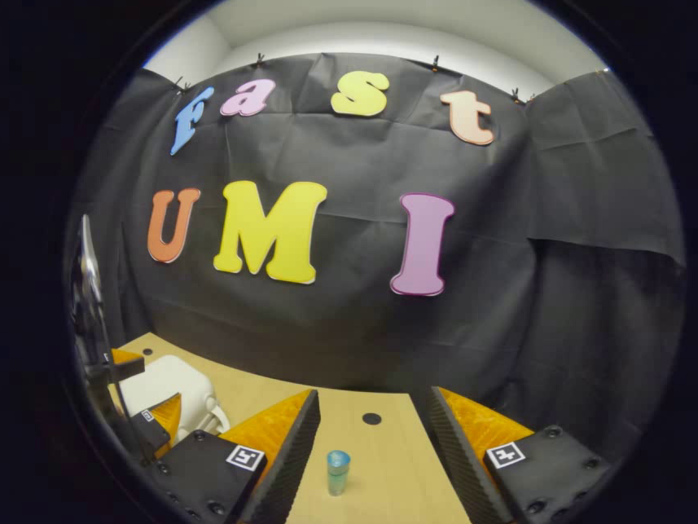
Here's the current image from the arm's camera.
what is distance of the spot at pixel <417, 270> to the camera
72.2 cm

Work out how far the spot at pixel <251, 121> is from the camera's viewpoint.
71.7 cm

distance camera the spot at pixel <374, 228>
71.9 cm

